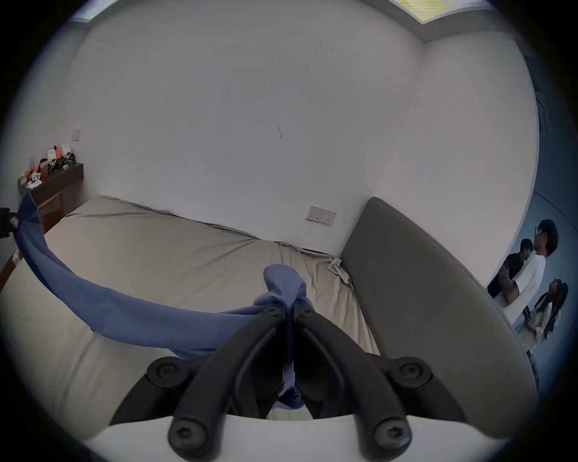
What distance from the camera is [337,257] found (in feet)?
3.716

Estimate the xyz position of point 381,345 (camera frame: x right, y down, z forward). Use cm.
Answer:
(43.1, 52.8, 60.6)

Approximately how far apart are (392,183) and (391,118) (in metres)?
0.385

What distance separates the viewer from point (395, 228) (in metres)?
0.798

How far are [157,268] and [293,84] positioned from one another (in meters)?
1.071

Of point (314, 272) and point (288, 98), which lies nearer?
point (288, 98)

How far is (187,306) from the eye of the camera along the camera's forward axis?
521 mm

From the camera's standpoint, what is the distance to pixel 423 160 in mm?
783

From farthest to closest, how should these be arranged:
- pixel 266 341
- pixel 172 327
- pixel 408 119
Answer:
1. pixel 408 119
2. pixel 172 327
3. pixel 266 341

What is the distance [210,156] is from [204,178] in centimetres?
13.4

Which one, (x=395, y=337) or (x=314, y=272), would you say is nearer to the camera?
(x=395, y=337)

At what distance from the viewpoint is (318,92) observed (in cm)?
66.3

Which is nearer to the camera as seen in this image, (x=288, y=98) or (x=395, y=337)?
(x=395, y=337)

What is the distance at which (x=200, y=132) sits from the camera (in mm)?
752

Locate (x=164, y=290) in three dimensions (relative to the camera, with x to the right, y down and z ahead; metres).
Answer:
(-0.484, 0.228, 0.529)

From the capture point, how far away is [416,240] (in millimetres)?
634

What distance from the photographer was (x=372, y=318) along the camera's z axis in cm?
75.0

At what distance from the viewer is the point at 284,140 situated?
788 mm

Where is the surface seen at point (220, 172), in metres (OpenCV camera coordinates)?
(-0.381, -0.328, 0.867)

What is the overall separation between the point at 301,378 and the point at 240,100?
3.282 feet

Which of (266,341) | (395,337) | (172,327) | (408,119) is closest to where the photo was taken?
(266,341)

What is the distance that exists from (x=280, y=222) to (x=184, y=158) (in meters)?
0.691

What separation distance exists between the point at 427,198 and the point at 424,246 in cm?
56.6
